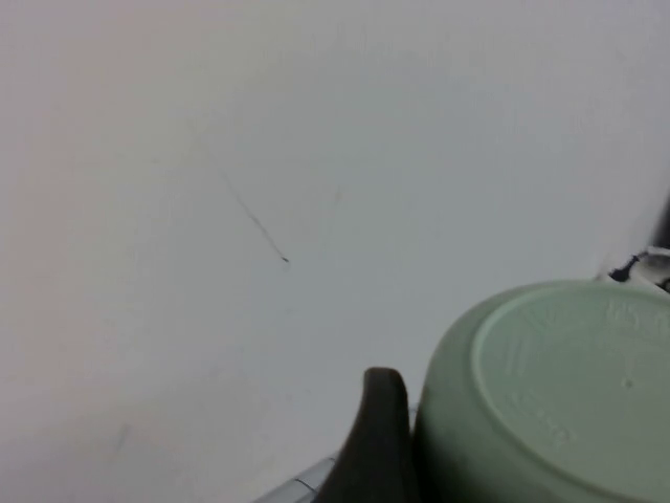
Prompt: From the camera, how far is the spot at column 416, row 310? No need to be exact.
Response: 659 millimeters

Prompt: Depth-wise, the spot at column 19, row 276 or the spot at column 384, row 28: which comes first?
Response: The spot at column 19, row 276

Prompt: Depth reading at the spot at column 63, row 271? No need to be exact.
Response: 322 millimeters

Prompt: Of the spot at column 516, row 40 and the spot at column 471, row 283, which one is farther from the camera?
Response: The spot at column 471, row 283

